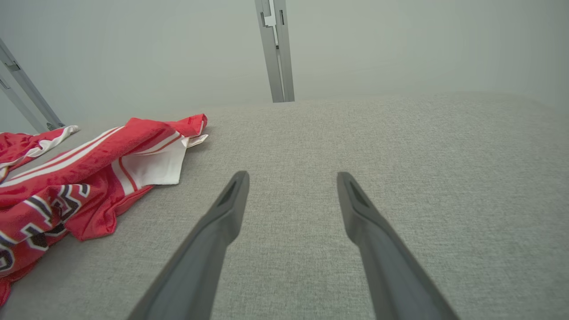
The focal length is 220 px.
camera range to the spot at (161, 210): 0.221 metres
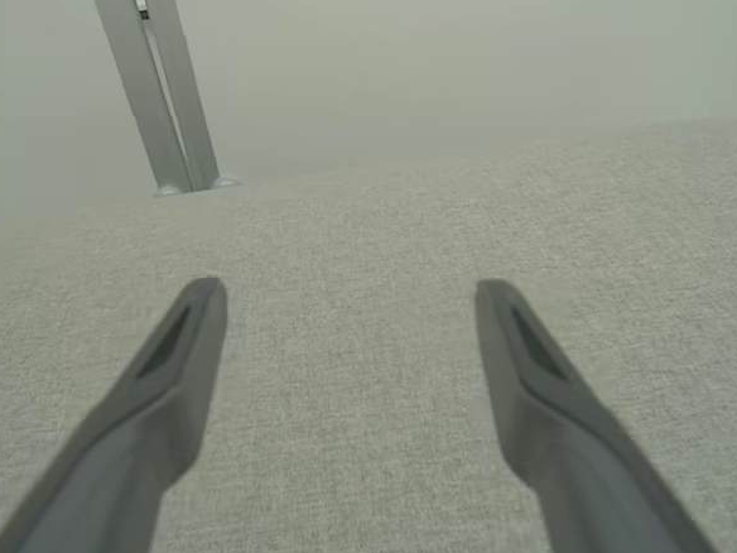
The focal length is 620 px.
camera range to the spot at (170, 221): 0.369 metres
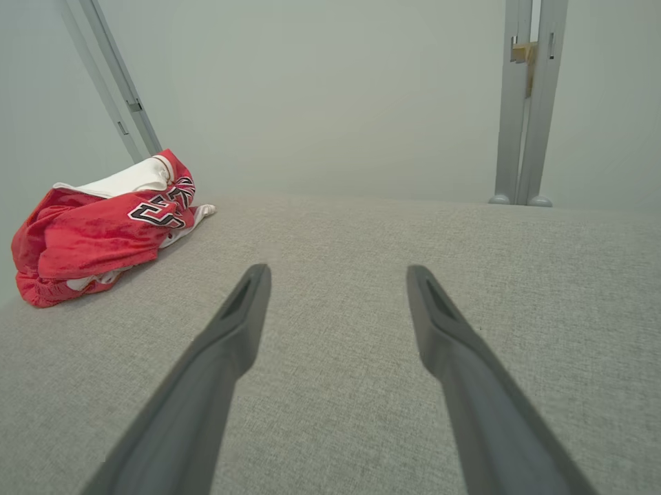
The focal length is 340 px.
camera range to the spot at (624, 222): 0.301 metres
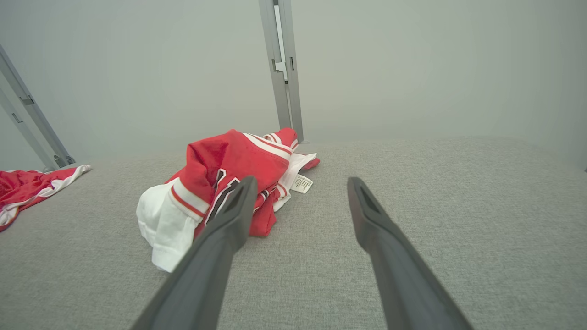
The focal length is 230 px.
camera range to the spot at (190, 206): 0.202 metres
